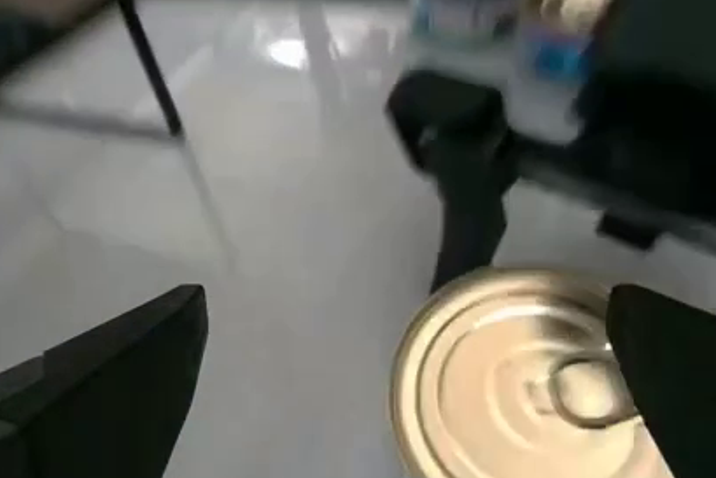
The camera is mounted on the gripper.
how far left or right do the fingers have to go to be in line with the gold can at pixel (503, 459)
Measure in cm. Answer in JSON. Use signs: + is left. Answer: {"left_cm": -2.8}
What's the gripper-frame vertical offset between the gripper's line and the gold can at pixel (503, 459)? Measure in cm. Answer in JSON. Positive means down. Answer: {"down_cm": 5.9}
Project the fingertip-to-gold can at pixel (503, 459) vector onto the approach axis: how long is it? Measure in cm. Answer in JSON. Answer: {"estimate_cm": 2.2}
